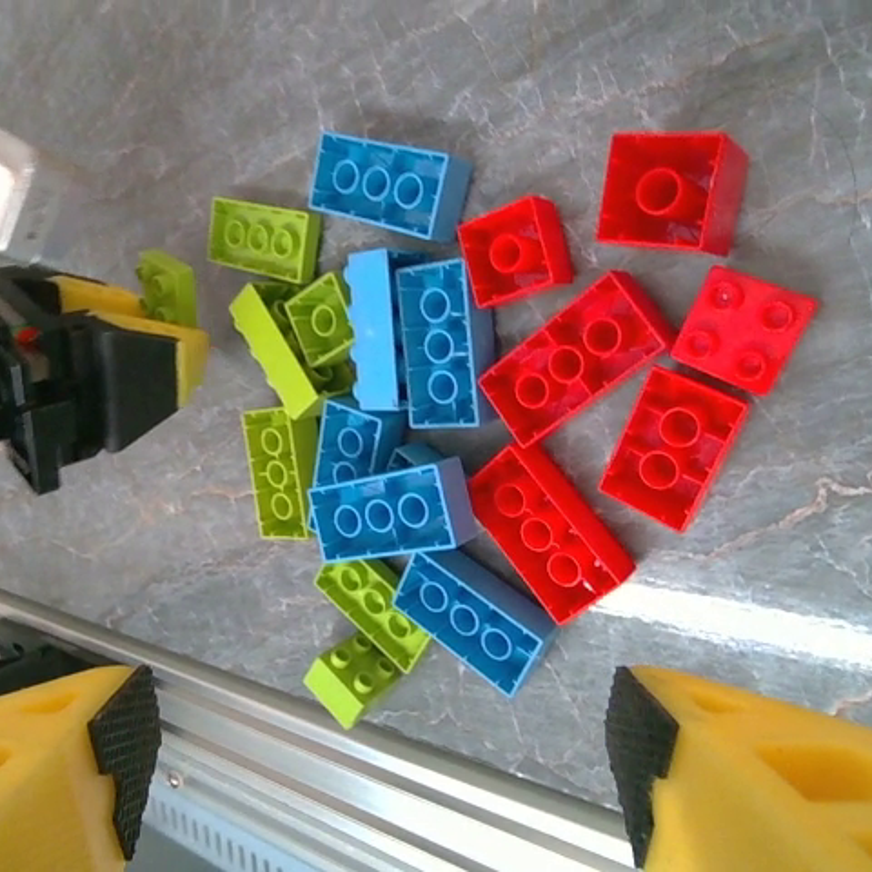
Sweeping your eyes across the image from left to right, which do you reach first, the red lego at (674, 186) or the blue brick at (400, 189)?
the blue brick
For a person facing the camera, which one is on their right, the blue brick at (400, 189) or the red lego at (674, 186)?
the blue brick
